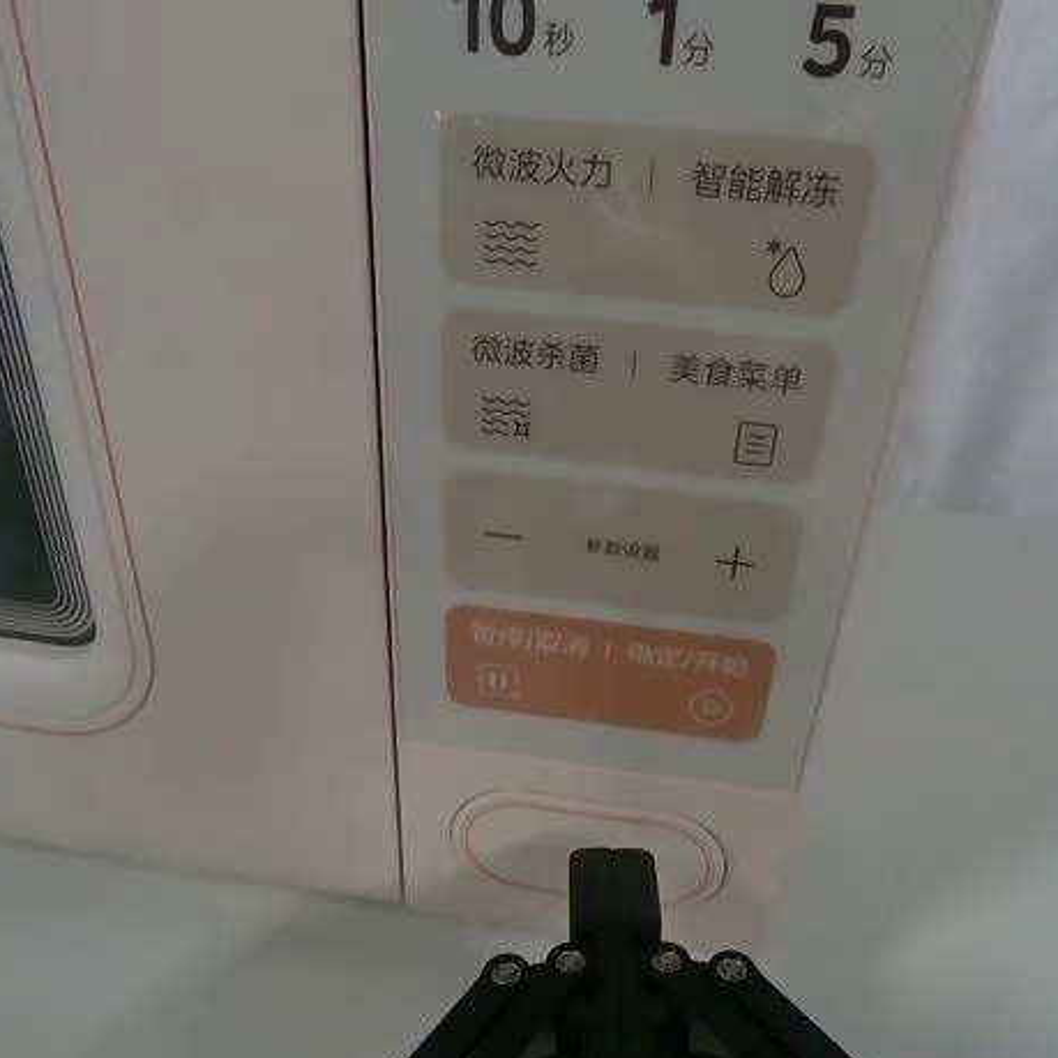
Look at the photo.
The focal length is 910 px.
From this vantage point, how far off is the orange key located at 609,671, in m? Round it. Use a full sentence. The distance from the camera to the orange key located at 609,671 is 0.17 meters.
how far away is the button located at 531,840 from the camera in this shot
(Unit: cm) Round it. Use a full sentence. The button located at 531,840 sits 19 centimeters from the camera.
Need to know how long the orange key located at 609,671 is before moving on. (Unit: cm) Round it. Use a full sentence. A ruler laid along the orange key located at 609,671 would read about 6 centimeters.
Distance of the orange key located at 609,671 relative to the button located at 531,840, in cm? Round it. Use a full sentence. The distance of the button located at 531,840 from the orange key located at 609,671 is about 5 centimeters.
